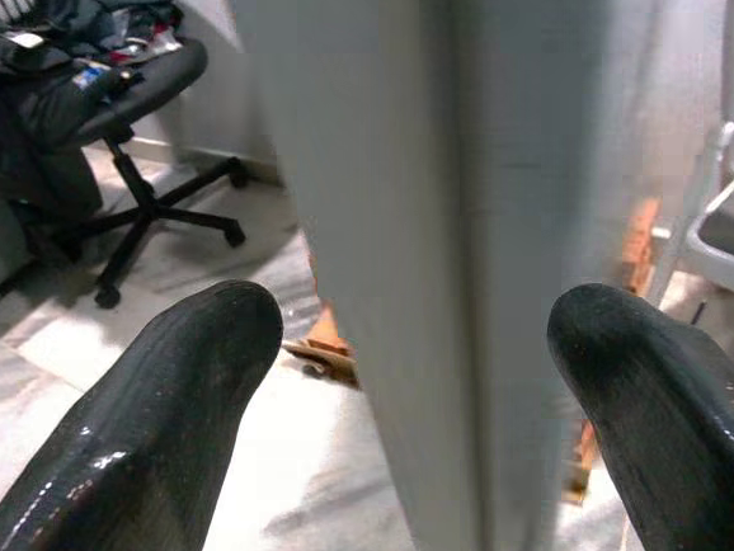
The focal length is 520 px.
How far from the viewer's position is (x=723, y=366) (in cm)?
6.5

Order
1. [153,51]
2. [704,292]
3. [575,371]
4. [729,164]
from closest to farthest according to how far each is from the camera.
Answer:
[575,371]
[729,164]
[704,292]
[153,51]

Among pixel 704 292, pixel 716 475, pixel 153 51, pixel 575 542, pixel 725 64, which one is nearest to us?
pixel 716 475

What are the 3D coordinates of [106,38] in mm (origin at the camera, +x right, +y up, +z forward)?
(-555, 504, 1112)

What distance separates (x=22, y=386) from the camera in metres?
1.165

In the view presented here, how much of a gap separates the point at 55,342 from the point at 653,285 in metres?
1.270

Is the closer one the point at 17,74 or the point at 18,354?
the point at 17,74

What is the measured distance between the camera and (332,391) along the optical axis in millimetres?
987

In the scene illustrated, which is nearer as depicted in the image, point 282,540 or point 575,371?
point 575,371

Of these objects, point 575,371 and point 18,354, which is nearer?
point 575,371

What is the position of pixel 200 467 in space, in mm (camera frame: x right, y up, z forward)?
(-23, -26, 70)

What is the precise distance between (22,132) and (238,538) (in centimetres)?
85.0

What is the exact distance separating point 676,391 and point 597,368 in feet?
0.052

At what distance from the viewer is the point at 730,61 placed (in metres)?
0.513

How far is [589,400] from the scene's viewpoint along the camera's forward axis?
0.084 meters

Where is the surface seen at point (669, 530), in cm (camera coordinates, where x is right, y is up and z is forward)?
(4.0, -3.4, 6.8)

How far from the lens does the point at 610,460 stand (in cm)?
8.3

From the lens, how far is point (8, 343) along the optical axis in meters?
1.283

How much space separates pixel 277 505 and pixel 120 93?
33.89 inches

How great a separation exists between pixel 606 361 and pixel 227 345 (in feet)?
0.193

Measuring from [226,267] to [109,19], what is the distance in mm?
593

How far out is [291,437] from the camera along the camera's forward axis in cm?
93.8

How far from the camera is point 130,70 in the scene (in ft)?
3.592
